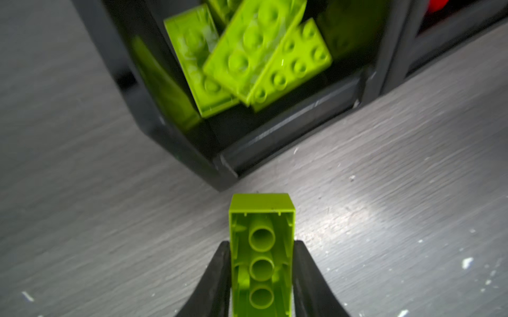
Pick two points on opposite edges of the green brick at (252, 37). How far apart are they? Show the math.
True size ≈ 3.0 cm
Endpoints: (229, 23), (274, 51)
Apparent size = √((274 - 229)² + (51 - 23)²) = 53 px
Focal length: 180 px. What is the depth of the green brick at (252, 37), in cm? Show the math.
Depth = focal length · true size / apparent size = 180 · 3.0 / 53 = 10.2 cm
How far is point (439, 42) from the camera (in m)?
0.106
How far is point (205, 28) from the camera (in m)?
0.124
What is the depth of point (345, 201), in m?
0.150
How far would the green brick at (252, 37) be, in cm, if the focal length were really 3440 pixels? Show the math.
Depth = focal length · true size / apparent size = 3440 · 3.0 / 53 = 194.7 cm
